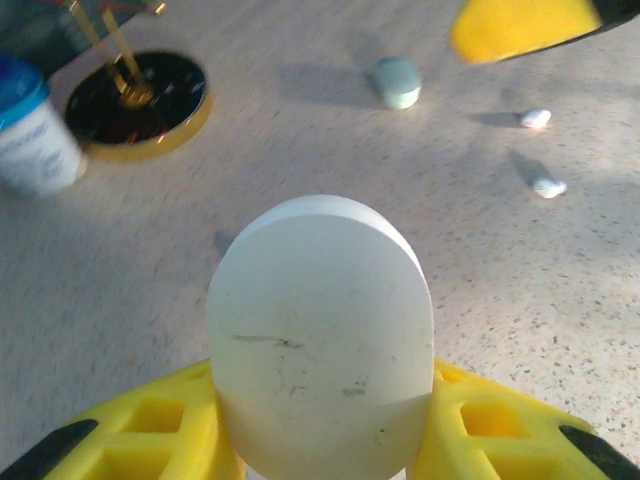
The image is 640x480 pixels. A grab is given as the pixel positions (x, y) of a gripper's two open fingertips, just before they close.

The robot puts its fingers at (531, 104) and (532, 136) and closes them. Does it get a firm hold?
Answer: Yes

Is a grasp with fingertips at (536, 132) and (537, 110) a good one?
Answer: Yes

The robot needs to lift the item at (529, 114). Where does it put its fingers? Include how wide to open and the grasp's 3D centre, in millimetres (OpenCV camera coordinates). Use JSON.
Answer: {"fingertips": [[512, 114], [557, 122]], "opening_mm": 43, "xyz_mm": [216, -122, 387]}

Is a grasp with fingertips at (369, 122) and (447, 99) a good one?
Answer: No

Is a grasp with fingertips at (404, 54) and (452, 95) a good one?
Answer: No

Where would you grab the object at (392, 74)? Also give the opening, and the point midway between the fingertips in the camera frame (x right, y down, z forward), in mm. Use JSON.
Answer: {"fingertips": [[367, 94], [423, 82]], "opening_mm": 62, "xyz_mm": [81, -161, 414]}

